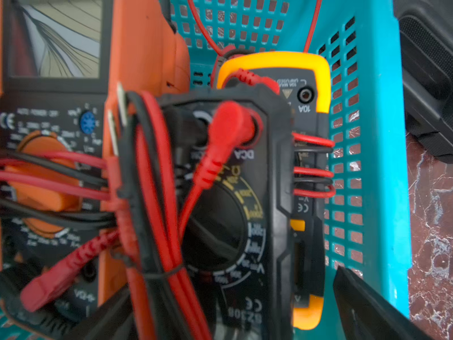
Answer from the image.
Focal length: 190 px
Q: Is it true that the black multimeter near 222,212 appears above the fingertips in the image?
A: yes
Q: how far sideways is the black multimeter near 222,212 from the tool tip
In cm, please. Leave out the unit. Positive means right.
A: -0.8
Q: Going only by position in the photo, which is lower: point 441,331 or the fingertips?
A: point 441,331
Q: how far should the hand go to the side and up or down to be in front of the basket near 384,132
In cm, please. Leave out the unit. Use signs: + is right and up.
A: [8.1, 5.6]
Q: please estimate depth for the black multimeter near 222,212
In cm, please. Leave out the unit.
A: 6.8
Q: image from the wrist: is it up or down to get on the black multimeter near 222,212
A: up
